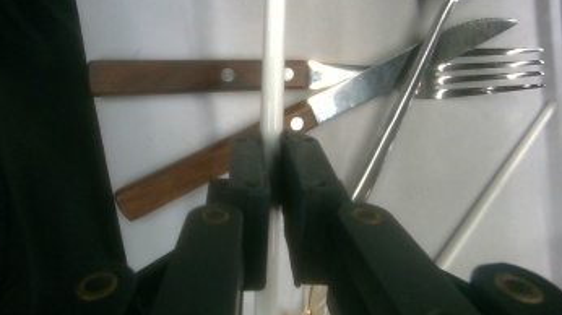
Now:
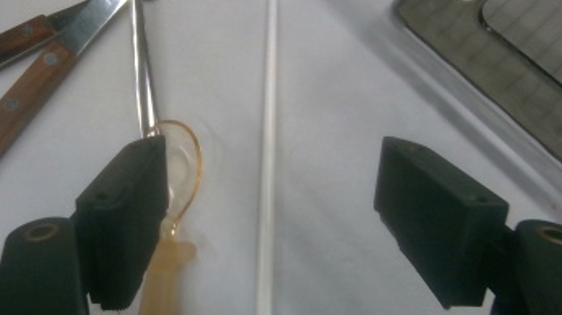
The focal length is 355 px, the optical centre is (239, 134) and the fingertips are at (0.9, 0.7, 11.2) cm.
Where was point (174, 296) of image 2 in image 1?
out of view
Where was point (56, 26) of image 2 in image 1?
[313, 82]
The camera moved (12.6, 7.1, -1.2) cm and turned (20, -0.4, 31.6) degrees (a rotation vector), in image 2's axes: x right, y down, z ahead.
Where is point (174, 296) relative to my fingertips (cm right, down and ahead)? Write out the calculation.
Match in image 1: out of view, so can't triangulate
Estimated depth ≈ 14.1 cm
Right of the camera = (x − centre x) × depth / focal length = (174 − 239) × 14.1 / 355 = -2.6 cm
Down from the camera = (y − centre y) × depth / focal length = (296 − 134) × 14.1 / 355 = 6.4 cm
From the fingertips = (right, down, depth) − fingertips = (-2.6, 6.4, 14.1) − (0.9, 0.7, 11.2) = (-3.5, 5.7, 2.9) cm
Between the fingers? no
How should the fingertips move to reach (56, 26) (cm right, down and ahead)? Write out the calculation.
Match in image 1: (313, 82)
Lens distortion: small
Without the rotation = (313, 82) rotated by (-20, 0.4, -31.6) degrees = (310, 169)
Disparity in x = 310 − 56 = 254 px
Pixels from centre = 310 − 239 = 71 px
Depth = (focal length × move right − pixels from centre × move ahead) / disparity = (355 × 12.6 − 71 × (-1.2)) / 254 = (4473 − (-85.2)) / 254 = 4558.2 / 254 = 17.9 cm
Right of the camera = (x − centre x) × depth / focal length = (56 − 239) × 17.9 / 355 = -9.2 cm
Down from the camera = (y − centre y) × depth / focal length = (26 − 134) × 17.9 / 355 = -5.4 cm
From the fingertips = (right, down, depth) − fingertips = (-9.2, -5.4, 17.9) − (0.9, 0.7, 11.2) = (-10.1, -6.1, 6.7) cm
Between the fingers? no
